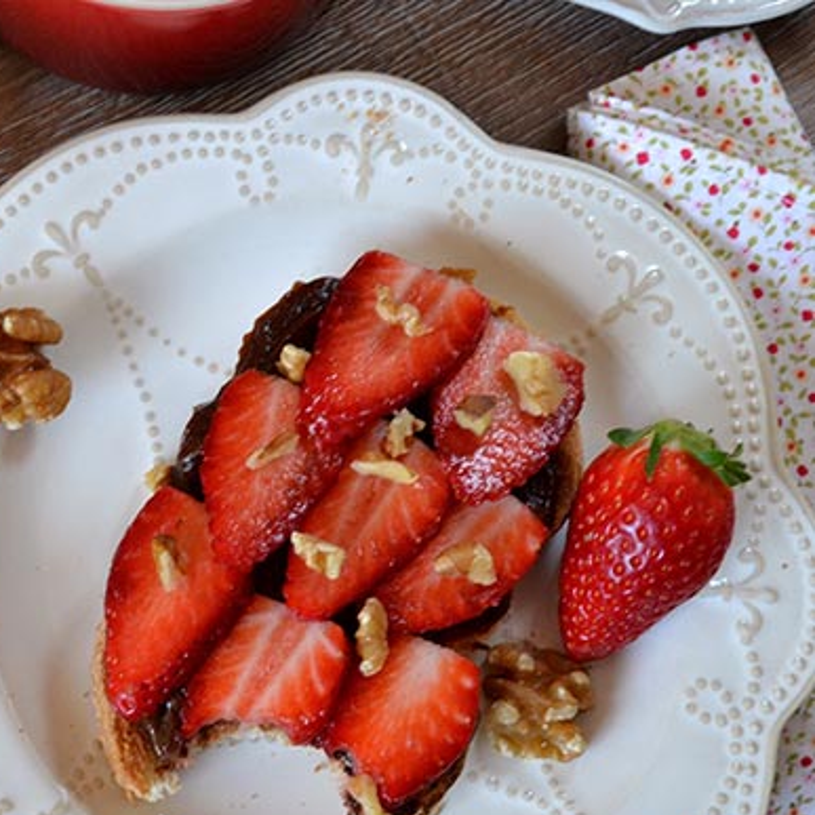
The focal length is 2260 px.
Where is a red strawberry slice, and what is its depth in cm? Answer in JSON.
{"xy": [165, 603], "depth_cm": 46.1}
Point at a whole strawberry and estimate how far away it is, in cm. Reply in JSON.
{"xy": [643, 533], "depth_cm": 45.1}
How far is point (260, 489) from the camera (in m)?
0.462
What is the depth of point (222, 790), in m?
0.482
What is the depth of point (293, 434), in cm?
46.1
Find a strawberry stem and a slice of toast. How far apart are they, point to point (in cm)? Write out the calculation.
Strawberry stem: pixel (687, 445), depth ~ 44.8 cm
Slice of toast: pixel (161, 738), depth ~ 46.8 cm
Offset in the image plane ~ 12.0 cm
Depth offset = 46.8 - 44.8 = 2.0 cm
Total distance = sqrt(offset in the image plane**2 + depth offset**2) = sqrt(12.0**2 + 2.0**2) = 12.2 cm
